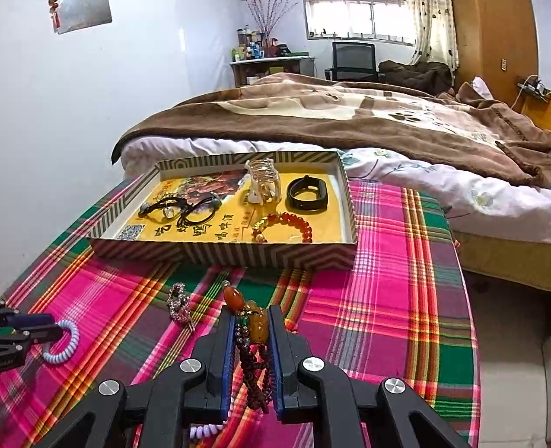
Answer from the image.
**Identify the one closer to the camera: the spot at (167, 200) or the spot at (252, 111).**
the spot at (167, 200)

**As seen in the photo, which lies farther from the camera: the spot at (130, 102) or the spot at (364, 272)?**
the spot at (130, 102)

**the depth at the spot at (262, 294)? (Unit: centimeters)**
24.1 centimetres

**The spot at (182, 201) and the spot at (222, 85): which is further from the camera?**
the spot at (222, 85)

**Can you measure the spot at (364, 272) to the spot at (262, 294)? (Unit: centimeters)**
10.4 centimetres

